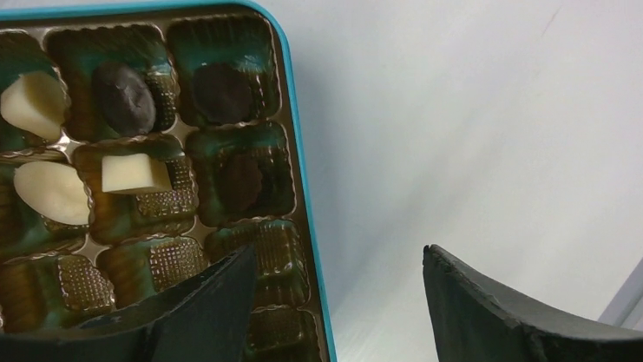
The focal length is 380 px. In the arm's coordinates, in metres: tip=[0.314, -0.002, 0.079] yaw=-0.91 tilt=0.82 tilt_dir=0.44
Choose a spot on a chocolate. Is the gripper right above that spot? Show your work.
Chocolate: pixel (123, 97)
Spot straight below the gripper: (311, 227)
Gap right in the picture ≈ -0.088 m
Gap up in the picture ≈ 0.065 m
Picture right, in the arm's axes = (cos(yaw), sin(yaw)) = (cos(-0.91), sin(-0.91)) = (0.614, -0.790)
Picture up, in the arm's axes = (-sin(yaw), cos(yaw)) = (0.790, 0.614)
Move = gap right * picture right + gap up * picture up = -0.088 * (0.614, -0.790) + 0.065 * (0.790, 0.614) = (-0.003, 0.109) m
New position = tip + move = (0.314, -0.002) + (-0.003, 0.109) = (0.311, 0.107) m
Length of the move = sqrt((-0.003)^2 + 0.109^2) = 0.109 m
Lined up (within 0.02 m)? 0.109 >= 0.02, so no
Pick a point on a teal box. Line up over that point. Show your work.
Teal box: pixel (164, 36)
Spot straight below the gripper: (311, 227)
Gap right in the picture ≈ -0.066 m
Gap up in the picture ≈ 0.084 m
Picture right, in the arm's axes = (cos(yaw), sin(yaw)) = (cos(-0.91), sin(-0.91)) = (0.614, -0.790)
Picture up, in the arm's axes = (-sin(yaw), cos(yaw)) = (0.790, 0.614)
Move = gap right * picture right + gap up * picture up = -0.066 * (0.614, -0.790) + 0.084 * (0.790, 0.614) = (0.026, 0.104) m
New position = tip + move = (0.314, -0.002) + (0.026, 0.104) = (0.340, 0.102) m
Length of the move = sqrt(0.026^2 + 0.104^2) = 0.107 m
Already lined up (within 0.02 m)? 0.107 >= 0.02, so no
